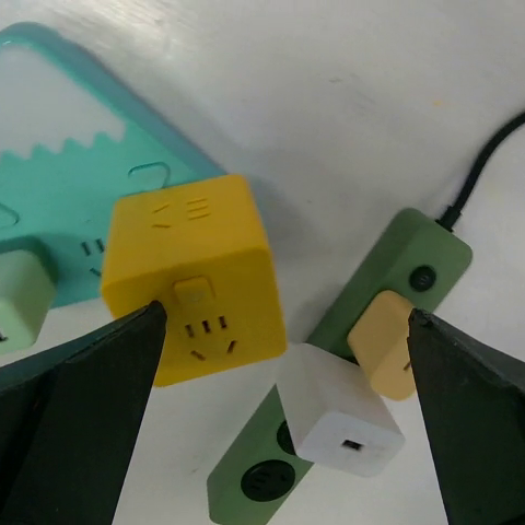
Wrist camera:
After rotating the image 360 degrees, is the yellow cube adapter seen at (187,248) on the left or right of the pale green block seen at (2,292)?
right
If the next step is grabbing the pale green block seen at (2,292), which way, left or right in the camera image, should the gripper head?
left
